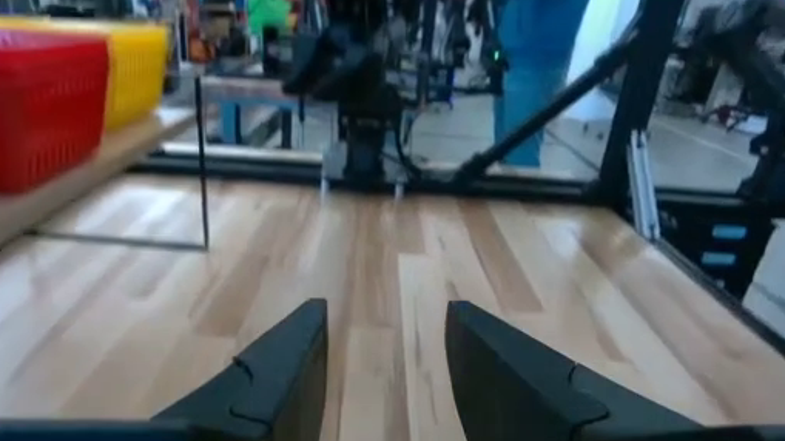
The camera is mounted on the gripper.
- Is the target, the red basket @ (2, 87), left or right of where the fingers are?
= left
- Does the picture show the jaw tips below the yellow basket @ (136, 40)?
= yes
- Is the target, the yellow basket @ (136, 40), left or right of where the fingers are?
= left
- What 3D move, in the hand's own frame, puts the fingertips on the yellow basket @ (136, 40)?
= left by 17.5 cm, up by 6.7 cm and forward by 31.1 cm
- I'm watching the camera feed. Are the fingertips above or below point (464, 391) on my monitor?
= above
